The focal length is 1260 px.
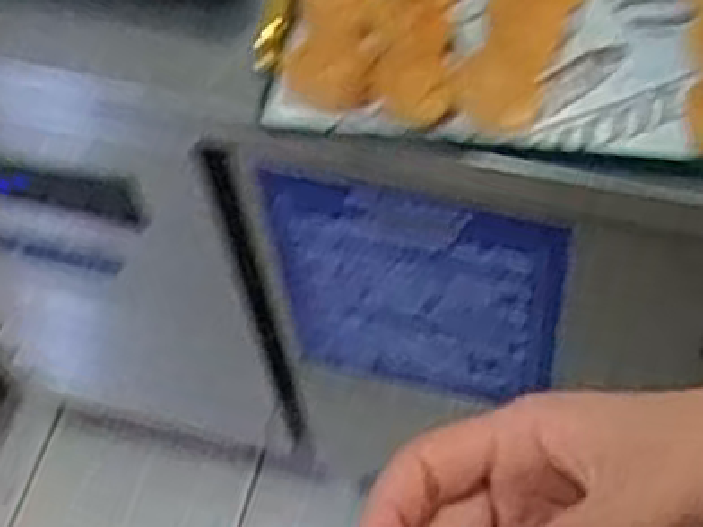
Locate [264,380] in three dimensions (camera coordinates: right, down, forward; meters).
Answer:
(-0.075, 0.102, 1.105)

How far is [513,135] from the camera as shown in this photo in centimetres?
70.0

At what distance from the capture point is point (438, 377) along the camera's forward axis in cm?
99.4

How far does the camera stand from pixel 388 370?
3.298ft

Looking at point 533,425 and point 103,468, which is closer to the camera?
point 533,425

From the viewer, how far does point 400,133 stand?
0.70m

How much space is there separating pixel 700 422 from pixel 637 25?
395 mm

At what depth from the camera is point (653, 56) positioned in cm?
72.5

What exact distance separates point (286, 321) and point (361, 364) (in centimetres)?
7.1

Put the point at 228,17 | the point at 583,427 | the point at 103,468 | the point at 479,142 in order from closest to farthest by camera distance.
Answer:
the point at 583,427, the point at 479,142, the point at 228,17, the point at 103,468

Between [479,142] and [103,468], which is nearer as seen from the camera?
[479,142]

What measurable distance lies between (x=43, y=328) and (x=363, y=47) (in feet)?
1.70

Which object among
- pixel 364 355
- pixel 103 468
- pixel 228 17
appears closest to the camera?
pixel 228 17

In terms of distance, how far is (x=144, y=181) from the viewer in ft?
2.82

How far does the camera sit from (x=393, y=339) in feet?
3.15

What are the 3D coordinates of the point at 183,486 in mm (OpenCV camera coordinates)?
(-186, 249, 1420)

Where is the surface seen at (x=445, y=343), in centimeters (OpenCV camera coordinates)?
(7.0, 5.9, 93.7)

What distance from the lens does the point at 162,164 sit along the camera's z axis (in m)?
0.83

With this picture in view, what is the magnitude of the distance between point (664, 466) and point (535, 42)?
398mm

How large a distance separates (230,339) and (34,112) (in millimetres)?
303

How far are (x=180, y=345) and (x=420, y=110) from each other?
17.57 inches

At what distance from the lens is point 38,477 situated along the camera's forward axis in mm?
1389

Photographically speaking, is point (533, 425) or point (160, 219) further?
point (160, 219)
